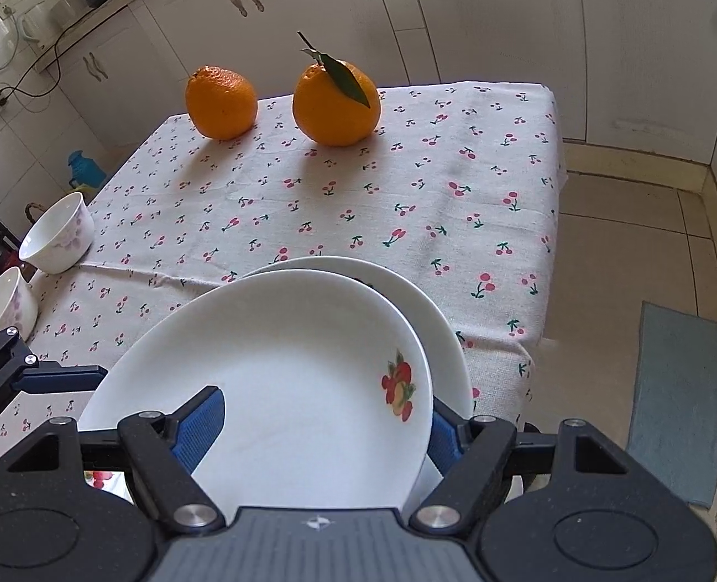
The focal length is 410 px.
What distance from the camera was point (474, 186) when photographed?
29.5cm

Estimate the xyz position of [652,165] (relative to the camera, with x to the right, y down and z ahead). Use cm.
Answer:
(79.7, -33.7, 85.8)

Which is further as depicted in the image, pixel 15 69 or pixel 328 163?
pixel 15 69

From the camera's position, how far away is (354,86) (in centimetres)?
30.9

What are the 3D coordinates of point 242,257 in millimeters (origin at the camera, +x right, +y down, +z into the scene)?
(-92, -27, 318)

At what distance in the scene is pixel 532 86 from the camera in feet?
1.174

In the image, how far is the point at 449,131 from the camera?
13.31 inches

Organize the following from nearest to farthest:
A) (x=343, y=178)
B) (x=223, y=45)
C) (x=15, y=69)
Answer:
(x=343, y=178) → (x=223, y=45) → (x=15, y=69)

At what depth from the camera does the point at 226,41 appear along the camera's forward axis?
104.5 cm

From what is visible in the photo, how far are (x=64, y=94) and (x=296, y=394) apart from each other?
2111mm

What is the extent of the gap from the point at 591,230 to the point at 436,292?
842 mm

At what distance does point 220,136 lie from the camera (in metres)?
0.440

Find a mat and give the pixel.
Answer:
[674,397]

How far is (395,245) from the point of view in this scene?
0.277 metres

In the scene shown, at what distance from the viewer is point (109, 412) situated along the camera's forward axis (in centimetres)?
16.1

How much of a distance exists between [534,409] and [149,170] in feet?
2.495

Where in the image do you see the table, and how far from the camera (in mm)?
(497, 155), 310 mm

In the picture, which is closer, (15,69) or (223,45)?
(223,45)

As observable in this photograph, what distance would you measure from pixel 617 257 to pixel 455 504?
3.190ft
